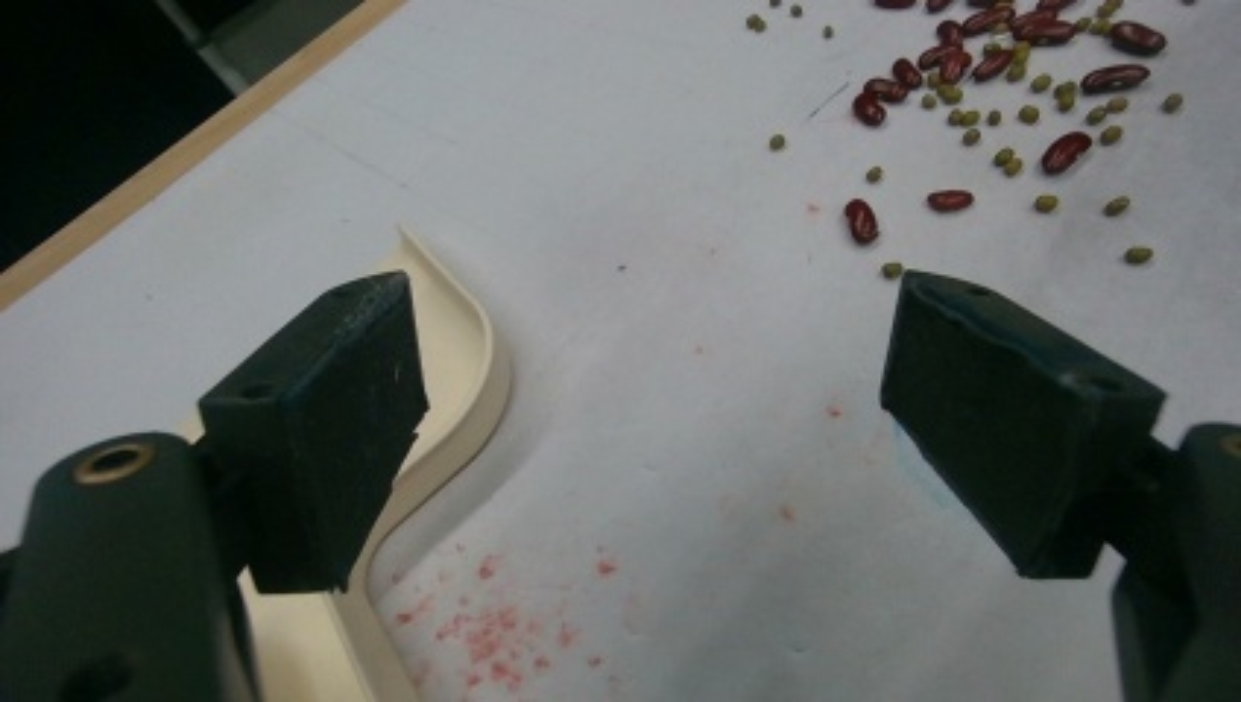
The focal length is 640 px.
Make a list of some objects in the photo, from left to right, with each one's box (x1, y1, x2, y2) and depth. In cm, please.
1. red kidney bean: [843, 199, 881, 246]; 18.8 cm
2. red kidney bean: [852, 91, 887, 126]; 21.4 cm
3. red kidney bean: [863, 76, 907, 102]; 21.6 cm
4. red kidney bean: [928, 190, 975, 214]; 18.3 cm
5. red kidney bean: [937, 20, 966, 47]; 22.3 cm
6. red kidney bean: [940, 47, 972, 85]; 21.2 cm
7. red kidney bean: [972, 50, 1016, 82]; 20.7 cm
8. red kidney bean: [1013, 20, 1077, 47]; 20.7 cm
9. red kidney bean: [1042, 132, 1092, 176]; 18.0 cm
10. red kidney bean: [1080, 64, 1150, 94]; 18.7 cm
11. red kidney bean: [1109, 20, 1168, 56]; 19.6 cm

